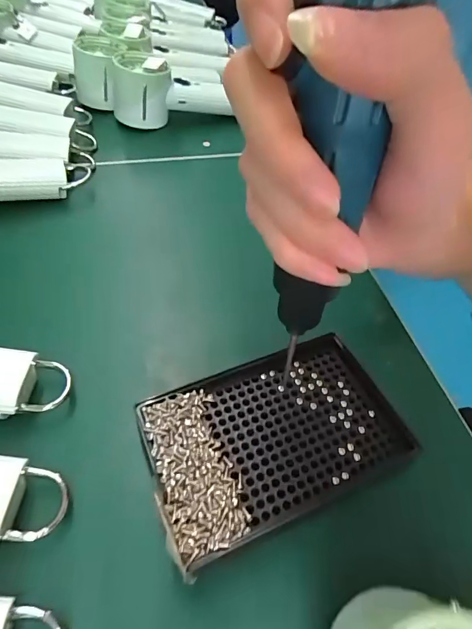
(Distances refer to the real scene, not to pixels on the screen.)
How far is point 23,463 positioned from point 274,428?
0.136m

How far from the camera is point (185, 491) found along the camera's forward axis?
0.655 ft

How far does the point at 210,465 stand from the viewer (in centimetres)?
21.2

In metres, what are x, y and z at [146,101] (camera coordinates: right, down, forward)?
(-0.102, -0.241, 0.459)

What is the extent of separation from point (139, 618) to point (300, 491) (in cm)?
10.3

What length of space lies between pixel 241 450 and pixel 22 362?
0.142 m

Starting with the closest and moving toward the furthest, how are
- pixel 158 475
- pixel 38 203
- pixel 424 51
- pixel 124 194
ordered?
pixel 424 51
pixel 158 475
pixel 38 203
pixel 124 194

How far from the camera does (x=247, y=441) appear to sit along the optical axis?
229mm

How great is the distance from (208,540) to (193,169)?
373 mm

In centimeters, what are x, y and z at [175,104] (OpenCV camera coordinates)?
(-7.1, -24.7, 47.6)

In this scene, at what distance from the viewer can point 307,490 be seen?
0.215 meters

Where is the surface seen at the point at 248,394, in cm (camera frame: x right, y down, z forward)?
(0.8, 4.9, 25.0)

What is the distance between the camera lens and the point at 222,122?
0.495 m

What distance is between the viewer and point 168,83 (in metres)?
0.464

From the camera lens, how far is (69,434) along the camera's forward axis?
25.0 centimetres

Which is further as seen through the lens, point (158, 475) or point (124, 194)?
point (124, 194)

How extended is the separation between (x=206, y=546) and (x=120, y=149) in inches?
15.92

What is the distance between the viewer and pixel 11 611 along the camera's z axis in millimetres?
171

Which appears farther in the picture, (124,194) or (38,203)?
(124,194)

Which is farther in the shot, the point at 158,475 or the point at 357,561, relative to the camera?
the point at 357,561

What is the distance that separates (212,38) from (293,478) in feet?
2.134

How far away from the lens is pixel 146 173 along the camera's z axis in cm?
43.6

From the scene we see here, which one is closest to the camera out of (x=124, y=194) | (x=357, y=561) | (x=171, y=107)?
(x=357, y=561)
